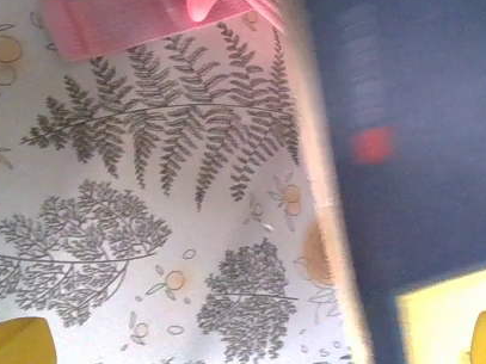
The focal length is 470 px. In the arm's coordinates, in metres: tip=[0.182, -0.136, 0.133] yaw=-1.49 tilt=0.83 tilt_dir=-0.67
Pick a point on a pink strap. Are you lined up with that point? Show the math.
Pink strap: pixel (124, 12)
Spot straight below the gripper: (83, 279)
Gap right in the image ≈ 0.014 m
Gap up in the image ≈ 0.118 m
Image right, in the arm's axes = (cos(yaw), sin(yaw)) = (cos(-1.49), sin(-1.49)) = (0.081, -0.997)
Image up, in the arm's axes = (-sin(yaw), cos(yaw)) = (0.997, 0.081)
Move = gap right * image right + gap up * image up = 0.014 * (0.081, -0.997) + 0.118 * (0.997, 0.081) = (0.119, -0.004) m
Goal = tip + move = (0.182, -0.136) + (0.119, -0.004) = (0.301, -0.140) m
Distance to move = sqrt(0.119^2 + (-0.004)^2) = 0.119 m
Lined up (within 0.02 m)? 0.119 >= 0.02, so no
